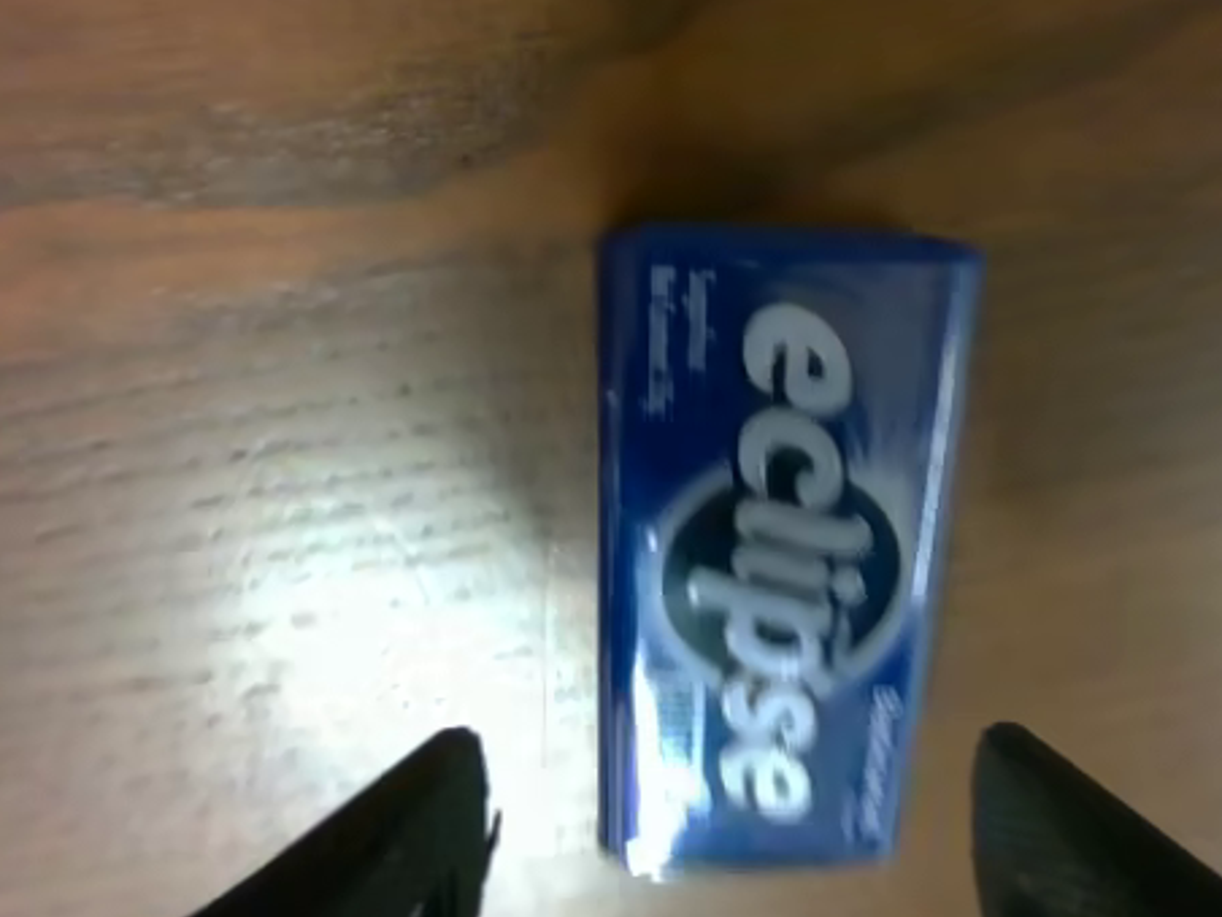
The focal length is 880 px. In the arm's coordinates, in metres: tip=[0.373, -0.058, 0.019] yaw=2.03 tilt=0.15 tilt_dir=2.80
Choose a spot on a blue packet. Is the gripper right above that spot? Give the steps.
Blue packet: pixel (785, 331)
Where the gripper would land: (709, 742)
Error right in the picture: about 0.008 m
Error up in the picture: about 0.048 m
Picture right, in the arm's axes = (cos(yaw), sin(yaw)) = (cos(2.03), sin(2.03)) = (-0.443, 0.896)
Picture up, in the arm's axes = (-sin(yaw), cos(yaw)) = (-0.896, -0.443)
Move = error right * picture right + error up * picture up = 0.008 * (-0.443, 0.896) + 0.048 * (-0.896, -0.443) = (-0.047, -0.014) m
Goal = tip + move = (0.373, -0.058) + (-0.047, -0.014) = (0.326, -0.072) m
Distance to move = sqrt((-0.047)^2 + (-0.014)^2) = 0.049 m
Lined up (within 0.02 m)? 0.049 >= 0.02, so no
